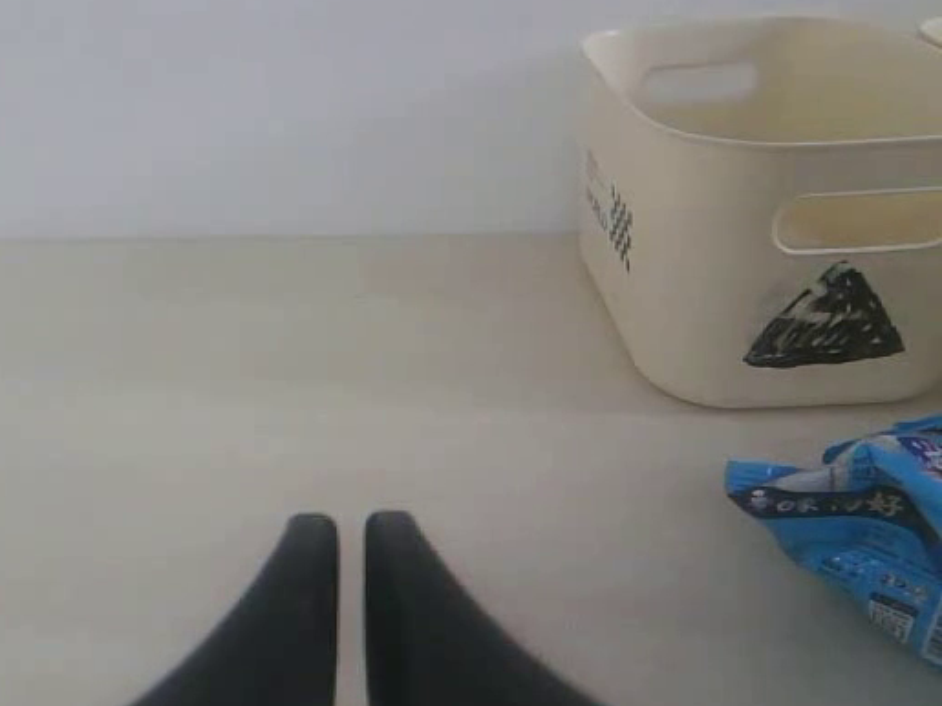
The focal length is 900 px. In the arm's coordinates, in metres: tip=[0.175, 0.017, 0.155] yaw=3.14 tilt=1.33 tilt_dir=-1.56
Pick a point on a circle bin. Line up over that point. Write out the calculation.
Circle bin: at (761, 158)
Spot straight below the gripper: below the picture
Offset right in the picture ≈ 0.163 m
Offset up in the picture ≈ 0.271 m
Picture right, in the arm's axes = (cos(yaw), sin(yaw)) = (cos(3.14), sin(3.14)) = (-1.000, 0.002)
Picture up, in the arm's axes = (-sin(yaw), cos(yaw)) = (-0.002, -1.000)
Move = offset right * picture right + offset up * picture up = 0.163 * (-1.000, 0.002) + 0.271 * (-0.002, -1.000) = (-0.164, -0.271) m
New position = tip + move = (0.175, 0.017) + (-0.164, -0.271) = (0.011, -0.254) m
Distance to move = sqrt((-0.164)^2 + (-0.271)^2) = 0.317 m
Lined up already (within 0.02 m)? 0.317 >= 0.02, so no
